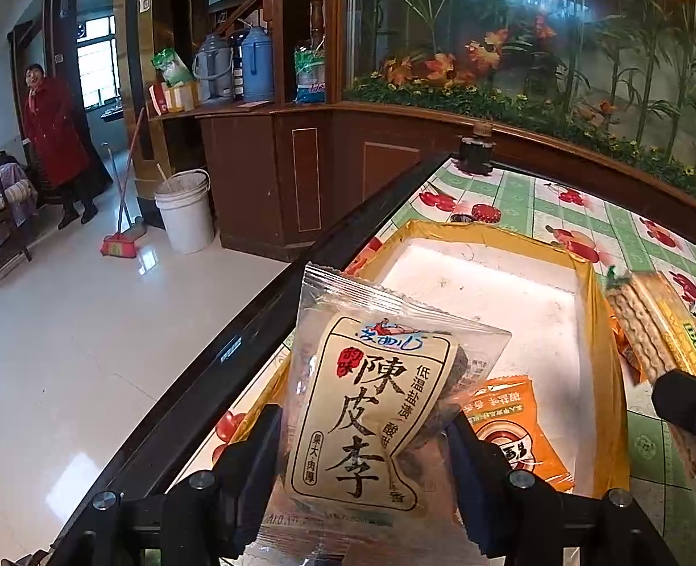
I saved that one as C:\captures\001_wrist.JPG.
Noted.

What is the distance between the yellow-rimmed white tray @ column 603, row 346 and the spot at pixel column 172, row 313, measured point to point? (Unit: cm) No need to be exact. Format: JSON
{"estimate_cm": 153}
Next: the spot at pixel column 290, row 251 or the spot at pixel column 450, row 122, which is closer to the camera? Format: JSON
{"estimate": "spot at pixel column 450, row 122"}
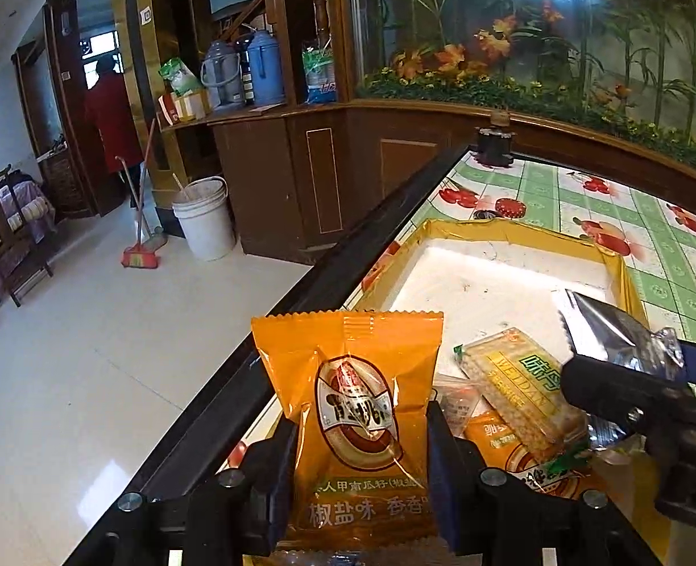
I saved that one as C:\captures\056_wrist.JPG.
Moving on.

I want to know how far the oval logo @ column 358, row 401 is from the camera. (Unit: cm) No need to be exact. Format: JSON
{"estimate_cm": 10}
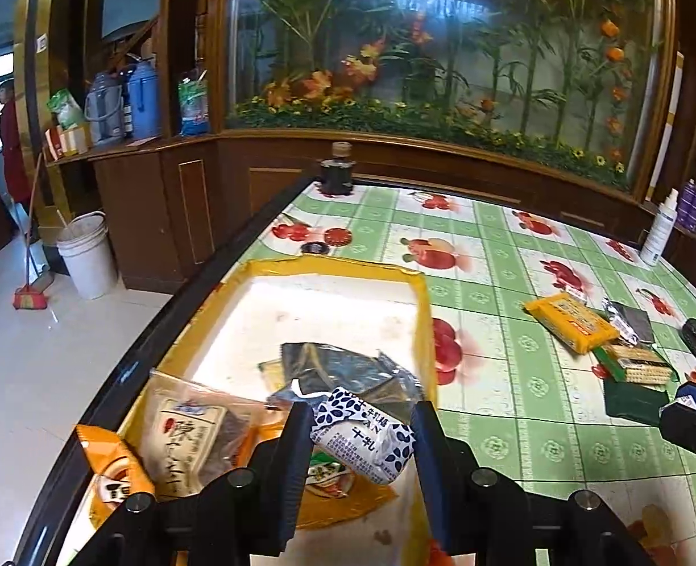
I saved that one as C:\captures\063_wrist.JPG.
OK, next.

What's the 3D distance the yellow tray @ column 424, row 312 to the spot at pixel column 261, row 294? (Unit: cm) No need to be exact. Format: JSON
{"estimate_cm": 17}
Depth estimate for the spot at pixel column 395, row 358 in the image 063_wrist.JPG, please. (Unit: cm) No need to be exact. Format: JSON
{"estimate_cm": 30}
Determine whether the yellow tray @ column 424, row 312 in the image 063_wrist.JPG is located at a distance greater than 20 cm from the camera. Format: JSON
{"estimate": true}
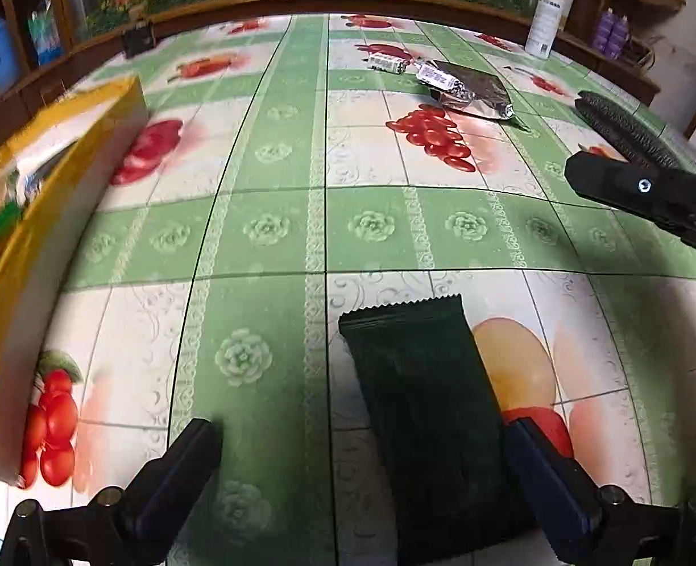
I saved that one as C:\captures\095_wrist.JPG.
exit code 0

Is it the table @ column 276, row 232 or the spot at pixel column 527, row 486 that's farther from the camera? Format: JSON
{"estimate": "table @ column 276, row 232"}
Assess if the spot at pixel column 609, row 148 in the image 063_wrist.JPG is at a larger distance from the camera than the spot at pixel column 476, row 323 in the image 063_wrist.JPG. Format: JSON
{"estimate": true}
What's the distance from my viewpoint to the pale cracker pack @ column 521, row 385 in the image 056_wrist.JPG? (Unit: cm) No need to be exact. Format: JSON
{"estimate_cm": 16}
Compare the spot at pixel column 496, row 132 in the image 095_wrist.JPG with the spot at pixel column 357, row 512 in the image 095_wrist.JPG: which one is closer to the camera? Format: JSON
{"estimate": "spot at pixel column 357, row 512 in the image 095_wrist.JPG"}
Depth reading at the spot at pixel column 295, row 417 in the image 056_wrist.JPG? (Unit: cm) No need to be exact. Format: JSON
{"estimate_cm": 10}
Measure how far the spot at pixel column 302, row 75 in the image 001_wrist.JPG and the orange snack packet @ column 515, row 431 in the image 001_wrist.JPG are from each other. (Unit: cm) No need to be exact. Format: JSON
{"estimate_cm": 148}
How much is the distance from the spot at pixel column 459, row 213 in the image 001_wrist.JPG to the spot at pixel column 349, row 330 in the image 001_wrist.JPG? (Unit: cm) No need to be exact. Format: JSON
{"estimate_cm": 36}
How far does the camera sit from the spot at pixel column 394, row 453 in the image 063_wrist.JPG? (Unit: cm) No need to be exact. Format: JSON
{"estimate_cm": 10}
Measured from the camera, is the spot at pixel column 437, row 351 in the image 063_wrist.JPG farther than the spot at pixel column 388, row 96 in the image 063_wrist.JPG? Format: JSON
{"estimate": false}
